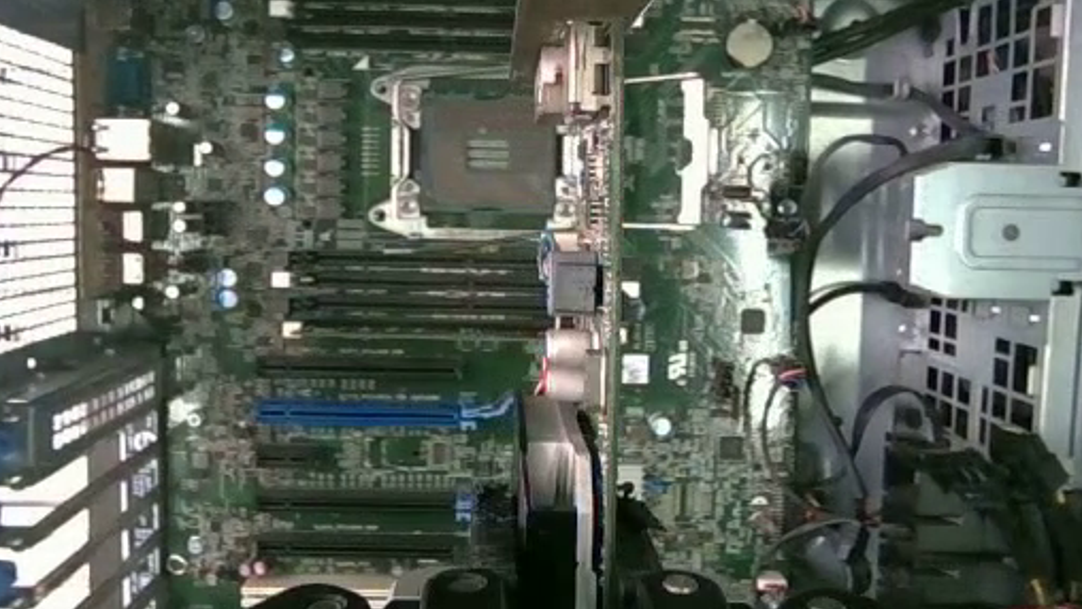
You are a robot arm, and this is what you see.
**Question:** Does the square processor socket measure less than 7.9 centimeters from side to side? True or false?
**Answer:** True.

